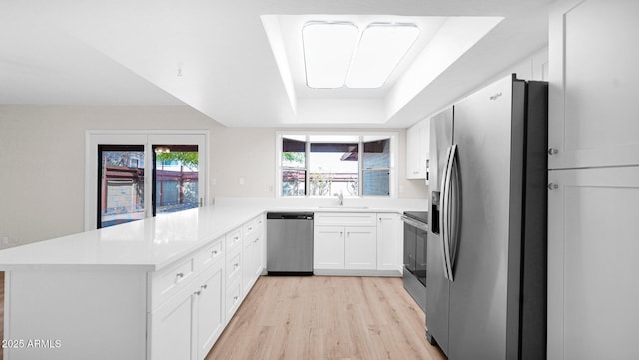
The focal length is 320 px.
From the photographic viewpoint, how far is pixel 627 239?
1093 mm

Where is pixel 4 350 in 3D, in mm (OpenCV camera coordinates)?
(-1345, 729, 1347)

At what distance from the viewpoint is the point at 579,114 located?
1.29m

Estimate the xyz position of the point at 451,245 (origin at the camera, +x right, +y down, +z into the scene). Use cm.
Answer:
(80, 40, 191)

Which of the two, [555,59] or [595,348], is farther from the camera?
[555,59]

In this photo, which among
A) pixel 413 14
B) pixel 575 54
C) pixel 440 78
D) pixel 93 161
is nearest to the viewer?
pixel 575 54

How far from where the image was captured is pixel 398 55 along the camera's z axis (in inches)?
104

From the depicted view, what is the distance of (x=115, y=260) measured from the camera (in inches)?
54.8

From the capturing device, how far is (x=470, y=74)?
7.75 feet

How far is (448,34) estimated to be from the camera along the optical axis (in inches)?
86.7

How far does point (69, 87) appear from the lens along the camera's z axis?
377cm

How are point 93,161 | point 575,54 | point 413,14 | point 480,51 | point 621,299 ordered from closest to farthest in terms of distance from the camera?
point 621,299
point 575,54
point 413,14
point 480,51
point 93,161

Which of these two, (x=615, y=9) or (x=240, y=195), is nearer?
(x=615, y=9)

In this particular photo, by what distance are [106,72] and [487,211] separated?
12.2 feet

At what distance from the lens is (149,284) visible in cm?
137

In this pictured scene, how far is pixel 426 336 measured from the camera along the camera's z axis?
96.9 inches

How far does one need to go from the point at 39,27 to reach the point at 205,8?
5.64 ft

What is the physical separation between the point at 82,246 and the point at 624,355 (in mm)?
2388

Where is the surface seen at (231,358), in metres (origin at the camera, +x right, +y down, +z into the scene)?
(-0.61, 1.23, 2.17)

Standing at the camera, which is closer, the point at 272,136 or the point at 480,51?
the point at 480,51

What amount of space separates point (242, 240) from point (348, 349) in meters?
1.36

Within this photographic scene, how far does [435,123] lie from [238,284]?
85.1 inches

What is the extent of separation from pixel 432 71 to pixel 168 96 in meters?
3.33
